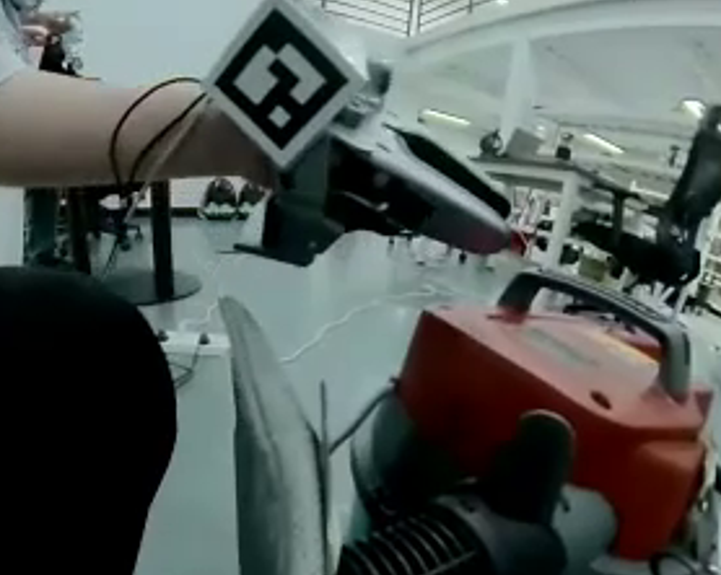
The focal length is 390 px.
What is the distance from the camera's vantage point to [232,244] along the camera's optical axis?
106.51 inches

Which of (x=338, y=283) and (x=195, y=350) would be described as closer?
(x=195, y=350)

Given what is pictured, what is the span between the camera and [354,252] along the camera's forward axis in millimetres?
2963

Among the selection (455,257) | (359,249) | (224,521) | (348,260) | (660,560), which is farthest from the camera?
(455,257)

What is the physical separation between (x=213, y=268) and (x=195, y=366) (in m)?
1.166

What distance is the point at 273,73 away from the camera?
7.67 inches

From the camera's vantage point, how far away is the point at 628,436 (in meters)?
0.159

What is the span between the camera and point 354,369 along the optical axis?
1120mm

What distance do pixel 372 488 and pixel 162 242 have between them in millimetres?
1458

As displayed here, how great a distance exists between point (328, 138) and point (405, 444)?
0.609ft

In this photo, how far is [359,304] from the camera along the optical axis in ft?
5.650

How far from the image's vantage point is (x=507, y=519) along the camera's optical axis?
0.357ft

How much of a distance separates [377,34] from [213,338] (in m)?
6.138

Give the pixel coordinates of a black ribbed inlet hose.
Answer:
(449, 550)

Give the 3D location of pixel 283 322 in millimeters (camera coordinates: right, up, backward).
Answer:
(-274, -121, -1395)

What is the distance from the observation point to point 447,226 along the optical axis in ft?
0.782

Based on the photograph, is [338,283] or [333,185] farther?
[338,283]

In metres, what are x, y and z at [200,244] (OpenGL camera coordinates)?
(-1.091, 0.329, -2.633)
